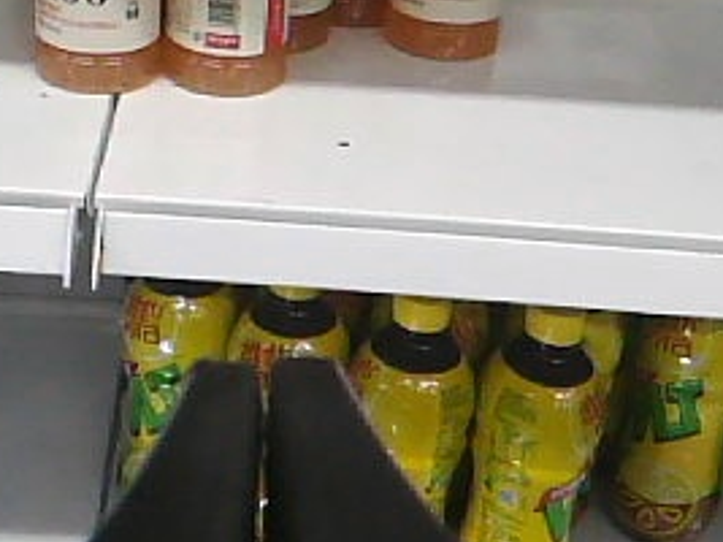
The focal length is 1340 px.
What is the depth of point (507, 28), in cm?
78.2
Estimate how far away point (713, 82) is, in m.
0.730
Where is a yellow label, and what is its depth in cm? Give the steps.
Pixel: (537, 437)
Endpoints: (474, 464), (577, 486)
Size in pixels = √((577 - 474)² + (486 - 464)²) = 105 px
Physical size ≈ 5.4 cm
Distance = focal length · physical size / size in pixels = 1340 · 5.4 / 105 = 68.9 cm
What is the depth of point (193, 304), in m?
0.737
